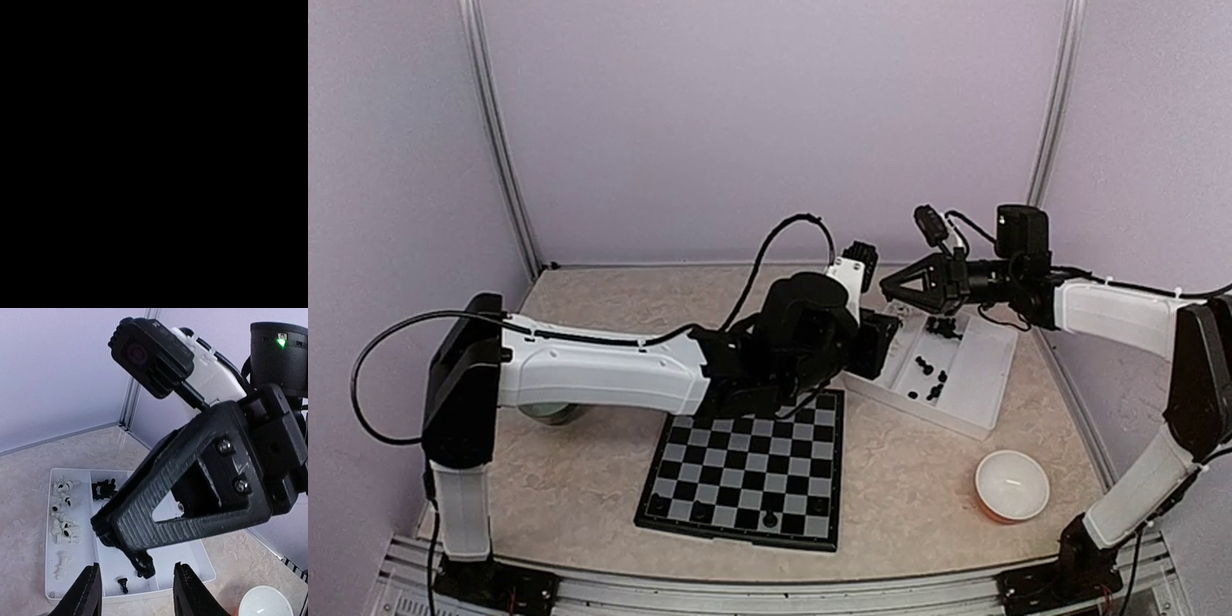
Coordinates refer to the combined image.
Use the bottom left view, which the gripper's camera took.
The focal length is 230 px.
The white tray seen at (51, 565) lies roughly 11.2 inches from the fingertips.
